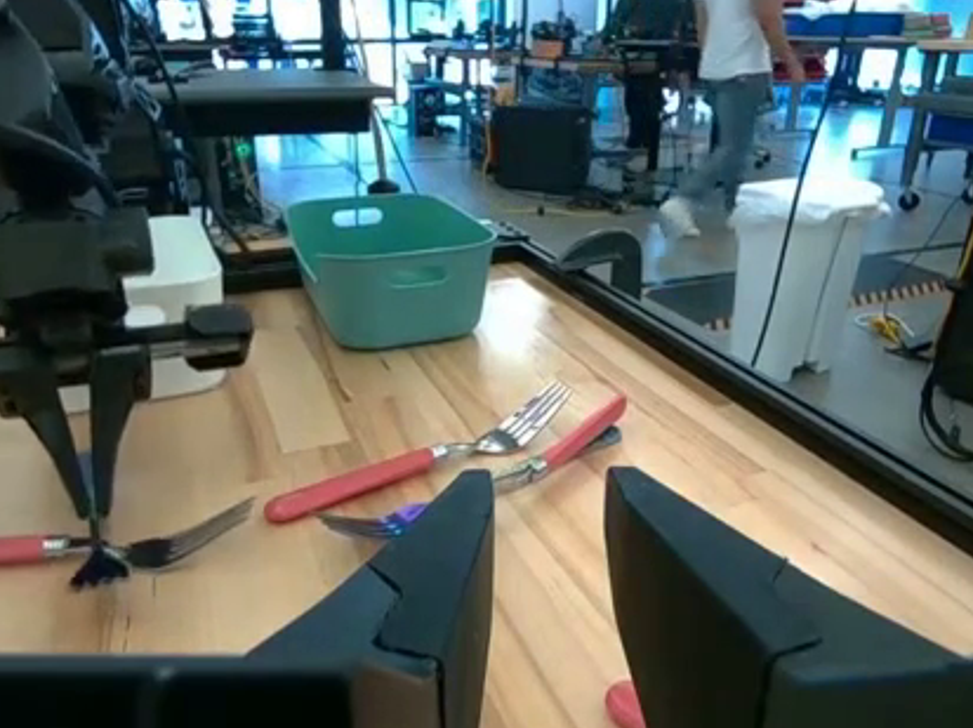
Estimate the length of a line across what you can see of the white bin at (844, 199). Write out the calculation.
Real span ≈ 60.3 cm
Edge pixels: (809, 177), (809, 366)
Apparent span = 366 - 177 = 189 px
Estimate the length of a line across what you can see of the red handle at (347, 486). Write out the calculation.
Real span ≈ 9.4 cm
Edge pixels: (266, 515), (431, 457)
Apparent span = √((431 - 266)² + (515 - 457)²) = 175 px
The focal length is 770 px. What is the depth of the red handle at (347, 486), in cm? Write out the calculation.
Depth = focal length × real span / apparent span = 770 × 9.4 / 175 = 41.4 cm
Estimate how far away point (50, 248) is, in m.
0.340
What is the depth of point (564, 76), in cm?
482.9
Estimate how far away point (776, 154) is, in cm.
502.2
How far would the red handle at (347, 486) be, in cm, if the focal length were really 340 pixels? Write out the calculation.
Depth = focal length × real span / apparent span = 340 × 9.4 / 175 = 18.3 cm
